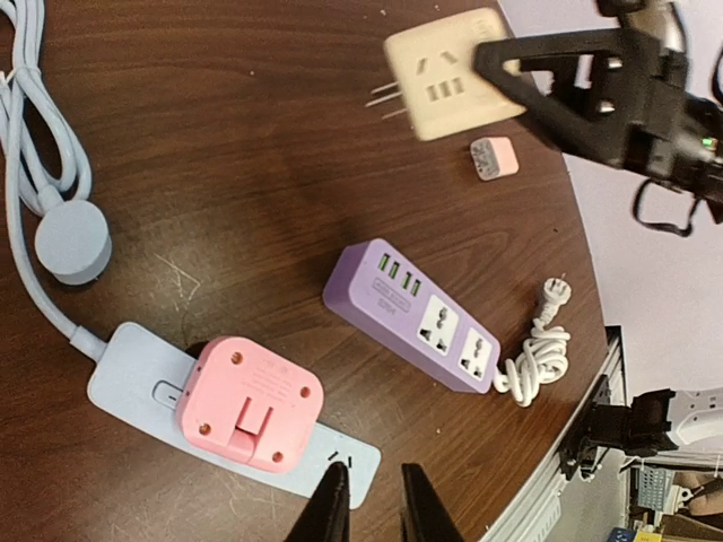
Which side of the pink square plug, left or right, should a spoon go if it must sit between the pink square plug and the light-blue power strip in the picture? Left
As seen from the camera, a string stretched from the gripper to the pink square plug would run in which direction, left or right? Left
